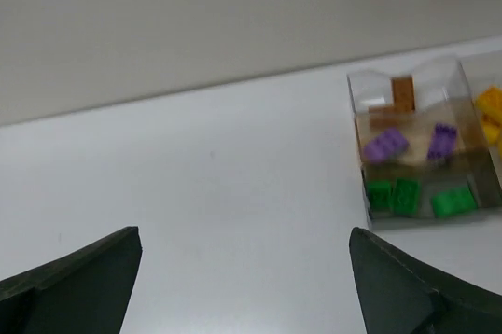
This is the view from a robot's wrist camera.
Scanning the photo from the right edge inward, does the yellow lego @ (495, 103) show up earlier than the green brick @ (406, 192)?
Yes
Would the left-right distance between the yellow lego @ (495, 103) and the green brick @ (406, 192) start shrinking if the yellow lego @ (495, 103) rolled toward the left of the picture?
Yes
